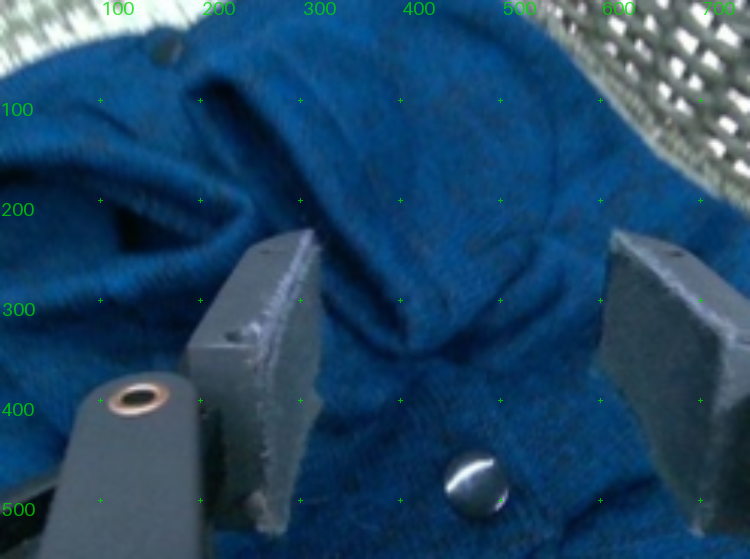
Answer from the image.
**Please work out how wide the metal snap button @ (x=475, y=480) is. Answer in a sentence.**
The real width of the metal snap button @ (x=475, y=480) is roughly 1.2 centimetres.

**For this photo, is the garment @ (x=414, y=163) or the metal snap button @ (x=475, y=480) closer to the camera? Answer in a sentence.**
In this photo, of the garment @ (x=414, y=163) and the metal snap button @ (x=475, y=480), the one closer to the camera is the metal snap button.

